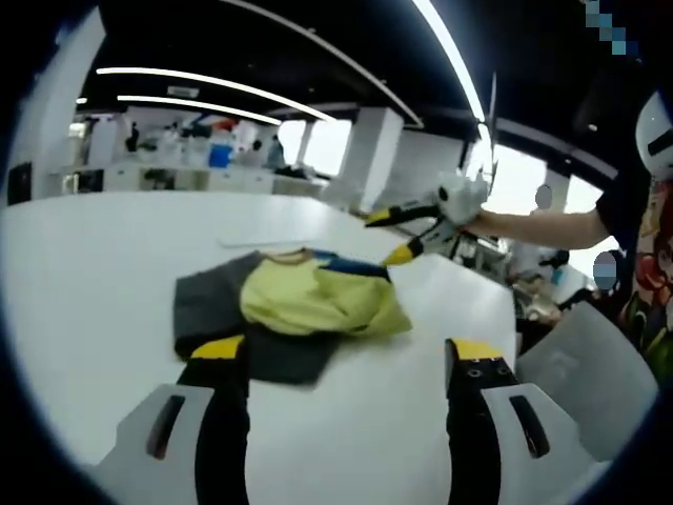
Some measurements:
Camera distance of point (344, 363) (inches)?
Looking through the camera, point (344, 363) is about 9.4 in away.

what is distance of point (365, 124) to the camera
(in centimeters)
From where the picture was taken, point (365, 124) is about 435.4 cm away.

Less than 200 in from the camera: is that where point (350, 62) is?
yep

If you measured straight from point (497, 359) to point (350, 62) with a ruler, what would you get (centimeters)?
The direct distance between point (497, 359) and point (350, 62) works out to 359.4 cm.

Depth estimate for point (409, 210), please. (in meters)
Along the camera's viewing axis, point (409, 210) is 0.356 m out.

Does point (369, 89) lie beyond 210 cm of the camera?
yep

